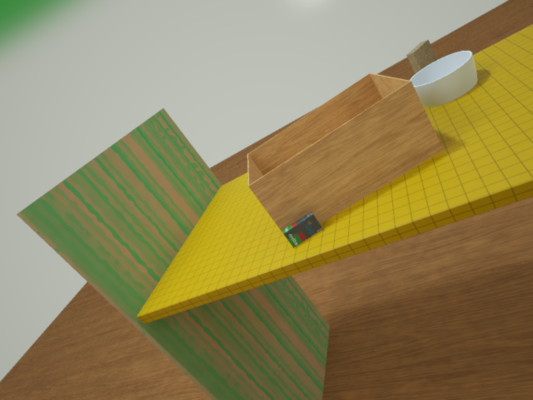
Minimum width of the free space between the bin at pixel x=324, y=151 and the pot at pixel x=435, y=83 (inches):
3.0
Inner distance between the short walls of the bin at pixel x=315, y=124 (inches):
13.8
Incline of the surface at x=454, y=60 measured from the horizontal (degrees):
85
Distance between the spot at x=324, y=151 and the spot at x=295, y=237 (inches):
7.1
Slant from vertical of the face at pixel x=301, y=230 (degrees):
0
